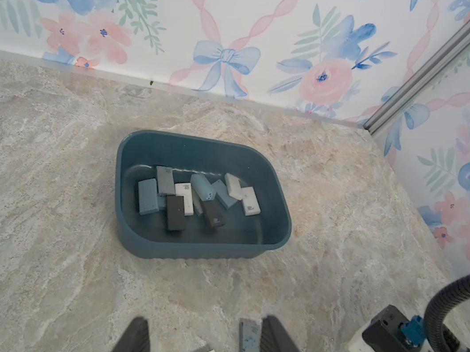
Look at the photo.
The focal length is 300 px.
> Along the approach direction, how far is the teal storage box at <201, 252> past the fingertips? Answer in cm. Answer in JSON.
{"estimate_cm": 21.5}
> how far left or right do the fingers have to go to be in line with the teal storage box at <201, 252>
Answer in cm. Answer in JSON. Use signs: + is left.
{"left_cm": 0.7}
